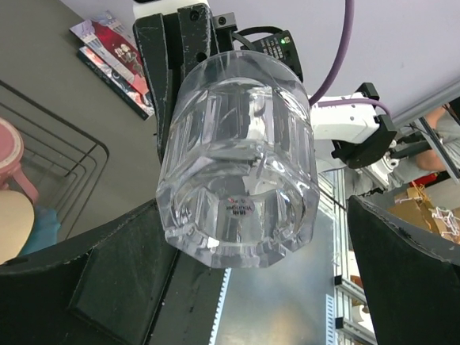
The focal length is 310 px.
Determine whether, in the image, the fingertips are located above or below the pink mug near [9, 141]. below
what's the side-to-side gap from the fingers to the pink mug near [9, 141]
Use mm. left by 301 mm
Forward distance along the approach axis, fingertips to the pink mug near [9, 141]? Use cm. ~17.7 cm
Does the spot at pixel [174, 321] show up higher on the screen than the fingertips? no
